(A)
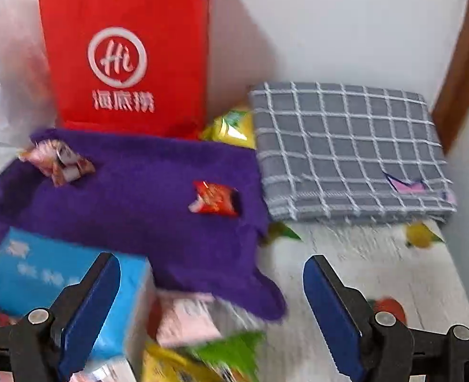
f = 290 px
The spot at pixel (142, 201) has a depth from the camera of 357 millimeters.
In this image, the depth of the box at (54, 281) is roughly 203 millimeters.
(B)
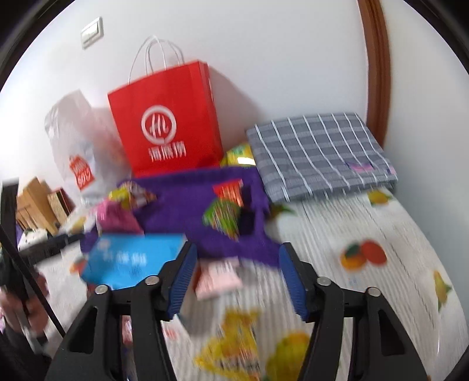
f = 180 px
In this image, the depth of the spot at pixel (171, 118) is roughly 327 millimeters.
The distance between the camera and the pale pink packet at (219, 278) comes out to 186 millimeters.
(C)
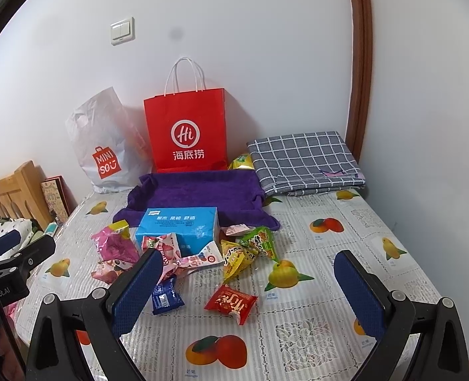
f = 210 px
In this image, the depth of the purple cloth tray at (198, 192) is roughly 568 millimeters.
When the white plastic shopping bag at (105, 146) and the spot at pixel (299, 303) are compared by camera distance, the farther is the white plastic shopping bag at (105, 146).
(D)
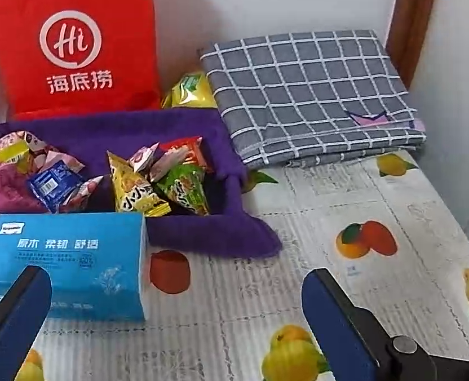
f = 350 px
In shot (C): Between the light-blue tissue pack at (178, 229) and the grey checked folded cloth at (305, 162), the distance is 438 millimeters.
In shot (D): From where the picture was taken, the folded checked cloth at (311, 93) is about 522 millimeters away.
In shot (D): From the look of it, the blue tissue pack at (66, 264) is 263 millimeters from the camera.
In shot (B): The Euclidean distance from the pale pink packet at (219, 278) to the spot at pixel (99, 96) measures 581 millimeters.
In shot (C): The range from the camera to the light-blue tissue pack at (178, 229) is 357 millimeters.
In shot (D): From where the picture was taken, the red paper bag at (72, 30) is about 372 millimeters away.
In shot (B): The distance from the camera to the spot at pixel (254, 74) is 366 millimeters.
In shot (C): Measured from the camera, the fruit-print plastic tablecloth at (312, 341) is 212 millimeters away.
